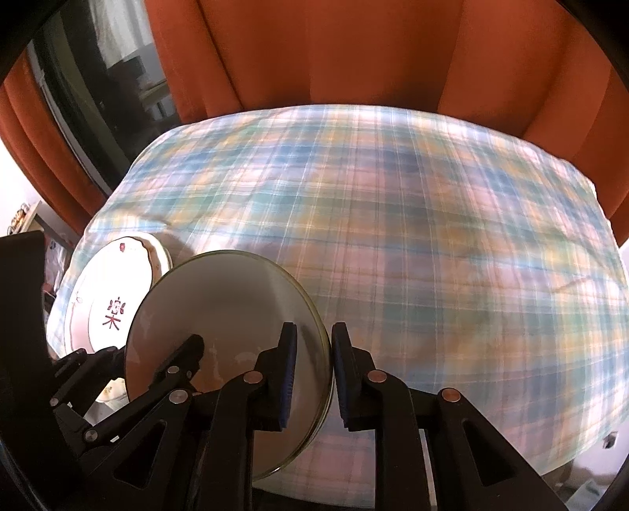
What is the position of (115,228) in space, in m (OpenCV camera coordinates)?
(-0.341, -0.071, 0.313)

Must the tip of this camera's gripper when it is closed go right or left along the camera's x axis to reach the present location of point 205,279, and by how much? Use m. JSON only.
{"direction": "left", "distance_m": 0.067}

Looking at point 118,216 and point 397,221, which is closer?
point 397,221

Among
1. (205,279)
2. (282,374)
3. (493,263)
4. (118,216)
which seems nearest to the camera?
(282,374)

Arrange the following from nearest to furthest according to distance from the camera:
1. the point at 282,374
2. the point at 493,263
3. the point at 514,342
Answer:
the point at 282,374 < the point at 514,342 < the point at 493,263

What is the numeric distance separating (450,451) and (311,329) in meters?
0.08

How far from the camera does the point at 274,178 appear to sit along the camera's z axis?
0.32 metres

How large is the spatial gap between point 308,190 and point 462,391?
11.10 inches

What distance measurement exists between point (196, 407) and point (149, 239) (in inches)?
9.33

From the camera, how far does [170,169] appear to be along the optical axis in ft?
1.23

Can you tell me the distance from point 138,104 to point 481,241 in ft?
4.56

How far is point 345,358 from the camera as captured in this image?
0.297 feet

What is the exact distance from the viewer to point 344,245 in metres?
0.25

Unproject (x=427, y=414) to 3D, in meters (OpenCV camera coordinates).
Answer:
(0.038, 0.048, 0.063)

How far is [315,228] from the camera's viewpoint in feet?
0.87

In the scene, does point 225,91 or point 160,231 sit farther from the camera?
point 225,91

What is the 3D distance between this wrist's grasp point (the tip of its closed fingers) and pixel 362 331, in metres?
0.09

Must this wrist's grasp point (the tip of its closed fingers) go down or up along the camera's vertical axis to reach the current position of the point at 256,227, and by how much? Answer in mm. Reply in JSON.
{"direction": "up", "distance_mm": 85}

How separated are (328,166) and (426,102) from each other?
0.29m

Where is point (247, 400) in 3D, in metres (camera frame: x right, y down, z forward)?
(-0.020, 0.041, 0.066)

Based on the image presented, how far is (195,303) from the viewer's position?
14.2 centimetres

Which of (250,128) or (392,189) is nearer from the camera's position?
(392,189)

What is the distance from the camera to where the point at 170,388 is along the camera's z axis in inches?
3.31

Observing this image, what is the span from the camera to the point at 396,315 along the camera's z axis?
0.21 meters

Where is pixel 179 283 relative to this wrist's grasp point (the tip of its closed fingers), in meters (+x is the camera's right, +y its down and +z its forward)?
(-0.084, -0.028, 0.006)

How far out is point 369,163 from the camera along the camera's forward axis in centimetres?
31.6

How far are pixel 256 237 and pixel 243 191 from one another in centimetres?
8.7
